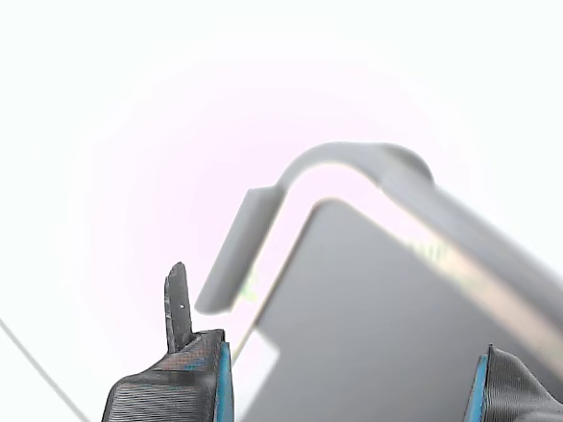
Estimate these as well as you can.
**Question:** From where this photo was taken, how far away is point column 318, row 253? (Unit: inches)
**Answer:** That's 10.4 inches.

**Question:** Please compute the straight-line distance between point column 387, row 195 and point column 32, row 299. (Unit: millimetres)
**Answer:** approx 281 millimetres

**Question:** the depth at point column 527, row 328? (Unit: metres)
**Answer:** Roughly 0.225 metres from the viewpoint.

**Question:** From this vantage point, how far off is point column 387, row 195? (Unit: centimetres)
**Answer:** I'd estimate 24.7 centimetres.

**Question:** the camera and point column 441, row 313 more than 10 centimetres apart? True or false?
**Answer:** true

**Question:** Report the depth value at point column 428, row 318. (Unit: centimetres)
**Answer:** The camera is 24.4 centimetres from point column 428, row 318.

